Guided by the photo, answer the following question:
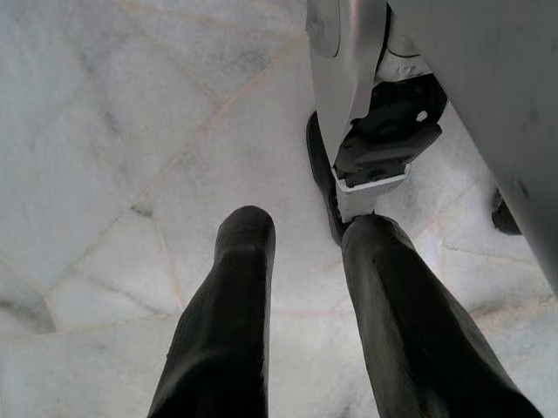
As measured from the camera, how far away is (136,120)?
0.503 m

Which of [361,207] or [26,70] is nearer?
[361,207]

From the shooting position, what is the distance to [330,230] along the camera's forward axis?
0.519m

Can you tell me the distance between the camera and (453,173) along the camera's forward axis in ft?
1.654

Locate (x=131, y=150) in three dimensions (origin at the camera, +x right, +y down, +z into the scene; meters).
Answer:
(-0.222, -0.088, 0.510)

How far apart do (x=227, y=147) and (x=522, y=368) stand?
0.551 meters

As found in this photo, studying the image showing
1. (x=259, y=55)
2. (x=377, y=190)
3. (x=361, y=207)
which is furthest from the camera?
(x=259, y=55)

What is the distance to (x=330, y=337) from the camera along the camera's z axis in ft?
1.760

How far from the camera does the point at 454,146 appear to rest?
49.9cm

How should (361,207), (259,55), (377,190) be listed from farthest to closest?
(259,55) → (361,207) → (377,190)

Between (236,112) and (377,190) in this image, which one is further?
(236,112)

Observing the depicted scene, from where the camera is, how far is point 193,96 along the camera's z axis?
495mm

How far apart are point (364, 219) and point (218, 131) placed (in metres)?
0.433

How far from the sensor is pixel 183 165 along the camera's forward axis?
510 millimetres

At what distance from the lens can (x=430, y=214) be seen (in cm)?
51.3

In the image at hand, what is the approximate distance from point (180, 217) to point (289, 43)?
11.39 inches

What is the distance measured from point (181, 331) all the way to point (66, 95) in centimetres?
55.5

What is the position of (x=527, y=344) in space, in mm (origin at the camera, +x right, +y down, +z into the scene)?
(365, 200, 533)

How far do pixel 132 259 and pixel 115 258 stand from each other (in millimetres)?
25

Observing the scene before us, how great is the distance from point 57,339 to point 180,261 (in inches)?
9.16

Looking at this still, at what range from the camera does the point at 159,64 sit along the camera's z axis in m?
0.490

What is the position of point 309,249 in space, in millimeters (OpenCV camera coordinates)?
(37, 57, 523)

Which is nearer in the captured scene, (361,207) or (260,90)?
(361,207)
